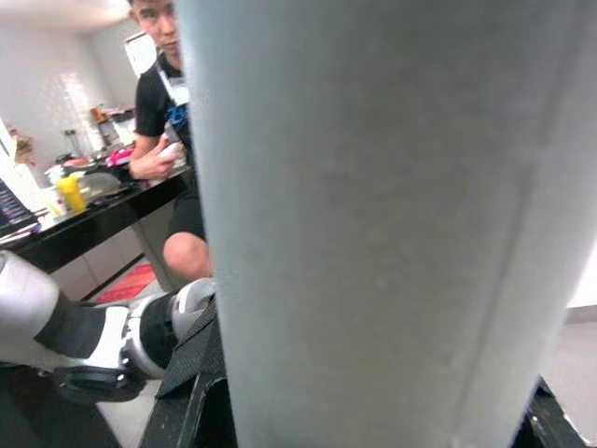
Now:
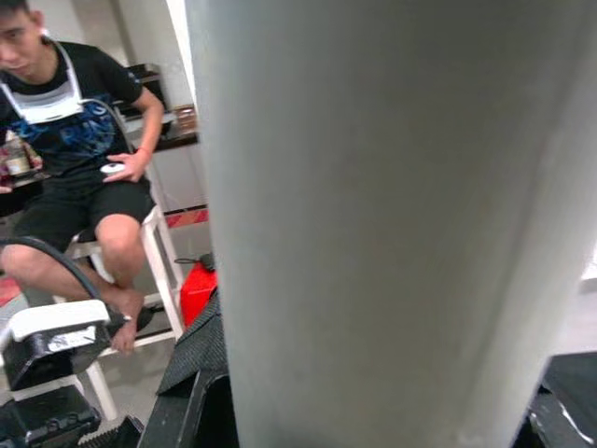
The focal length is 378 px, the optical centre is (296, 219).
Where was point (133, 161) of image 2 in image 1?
hidden
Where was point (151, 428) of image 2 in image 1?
on the gripper
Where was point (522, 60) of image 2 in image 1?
out of view
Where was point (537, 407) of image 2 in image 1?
on the gripper
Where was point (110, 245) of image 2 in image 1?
hidden
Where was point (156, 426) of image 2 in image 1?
on the gripper
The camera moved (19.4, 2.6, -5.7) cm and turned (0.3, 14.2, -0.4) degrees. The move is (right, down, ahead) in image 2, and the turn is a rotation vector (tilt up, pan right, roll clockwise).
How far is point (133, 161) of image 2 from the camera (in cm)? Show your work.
Match in image 1: hidden, so can't triangulate
Estimated depth ≈ 129.3 cm
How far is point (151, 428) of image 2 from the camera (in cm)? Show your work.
Match in image 1: it moves with the camera, so can't triangulate
Estimated depth ≈ 6.0 cm
